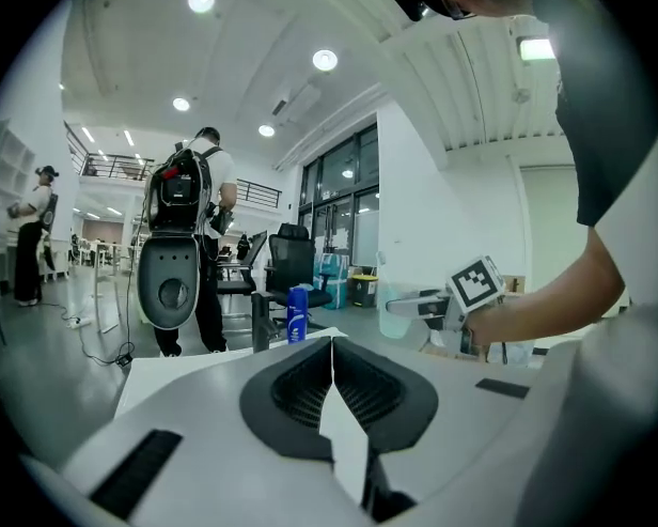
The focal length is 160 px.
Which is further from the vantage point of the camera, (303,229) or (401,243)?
(401,243)

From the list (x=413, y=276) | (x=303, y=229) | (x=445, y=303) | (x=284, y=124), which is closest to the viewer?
(x=445, y=303)

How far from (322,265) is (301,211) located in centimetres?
338.3

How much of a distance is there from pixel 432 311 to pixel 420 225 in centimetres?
258.1

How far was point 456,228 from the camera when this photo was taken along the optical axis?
6.390ft

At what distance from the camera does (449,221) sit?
2023mm

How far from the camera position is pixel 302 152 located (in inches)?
194.43

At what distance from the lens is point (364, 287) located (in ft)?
8.71

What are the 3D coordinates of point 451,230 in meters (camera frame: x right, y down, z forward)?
(1.798, -0.478, 2.009)

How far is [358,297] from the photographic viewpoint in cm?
272.2

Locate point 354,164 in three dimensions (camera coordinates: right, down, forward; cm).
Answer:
(66.7, -264.0, 383.3)

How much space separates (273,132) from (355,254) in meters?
4.54

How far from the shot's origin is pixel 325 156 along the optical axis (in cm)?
476.4

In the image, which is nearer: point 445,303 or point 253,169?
point 445,303

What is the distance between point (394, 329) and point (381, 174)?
10.911 feet

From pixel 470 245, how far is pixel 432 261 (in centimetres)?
61.0

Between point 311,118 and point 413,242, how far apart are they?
4784mm

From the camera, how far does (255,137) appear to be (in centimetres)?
458.9

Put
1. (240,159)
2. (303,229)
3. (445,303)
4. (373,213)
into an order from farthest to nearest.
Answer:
(240,159)
(373,213)
(303,229)
(445,303)

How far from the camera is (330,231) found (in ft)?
14.15

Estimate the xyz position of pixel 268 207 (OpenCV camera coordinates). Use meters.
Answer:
(-2.240, -2.057, 5.578)

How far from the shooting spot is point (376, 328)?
1.85 meters

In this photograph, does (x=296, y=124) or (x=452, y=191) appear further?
(x=296, y=124)
